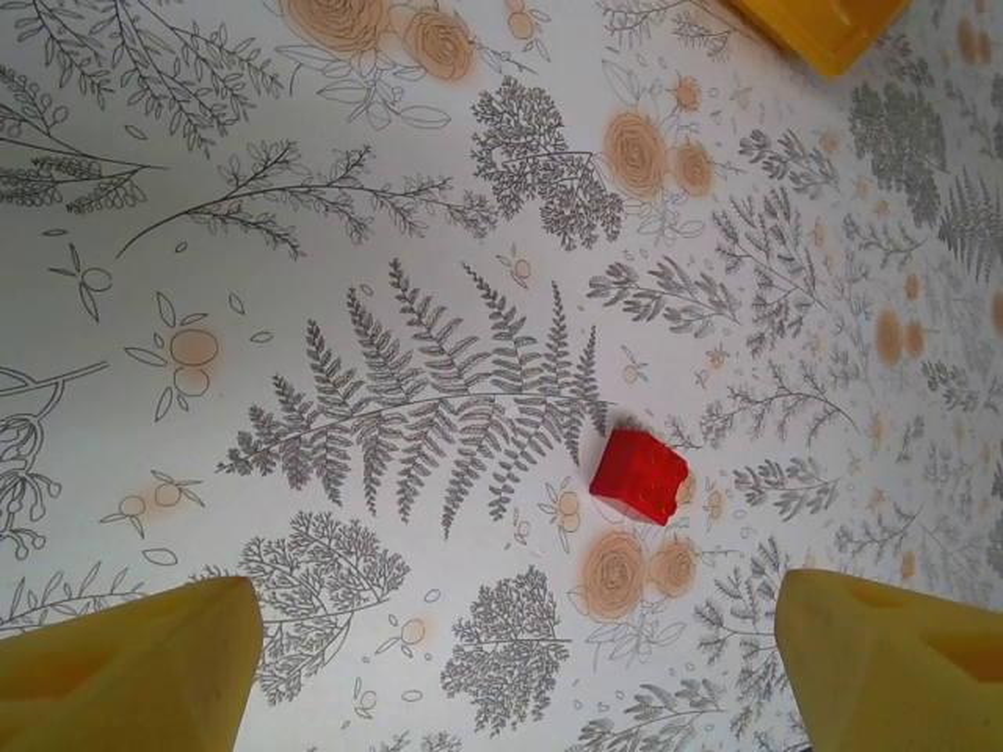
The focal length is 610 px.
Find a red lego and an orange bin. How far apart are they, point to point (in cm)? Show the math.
Red lego: pixel (638, 473), depth ≈ 25.7 cm
Orange bin: pixel (831, 32), depth ≈ 32.1 cm
Difference across the image ≈ 25.3 cm
Depth difference = 32.1 - 25.7 = 6.4 cm
Total distance = √(difference across the image² + depth difference²) = √(25.3² + 6.4²) = 26.1 cm
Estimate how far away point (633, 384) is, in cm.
28.3
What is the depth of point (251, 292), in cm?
19.0
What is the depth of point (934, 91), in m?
0.48
